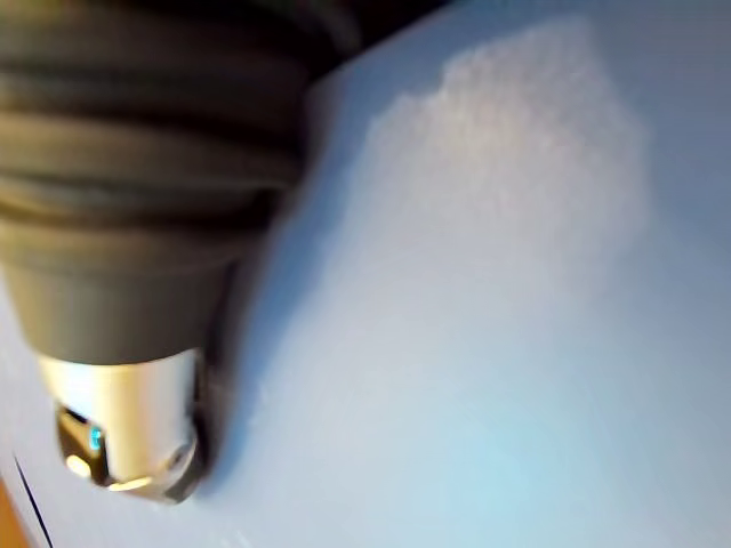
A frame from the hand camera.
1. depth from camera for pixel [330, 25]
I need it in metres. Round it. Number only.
0.07
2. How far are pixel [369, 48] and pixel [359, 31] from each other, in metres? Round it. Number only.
0.01
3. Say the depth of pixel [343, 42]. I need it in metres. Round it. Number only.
0.07
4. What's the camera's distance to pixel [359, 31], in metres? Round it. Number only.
0.07
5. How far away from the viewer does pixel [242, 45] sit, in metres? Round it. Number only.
0.09
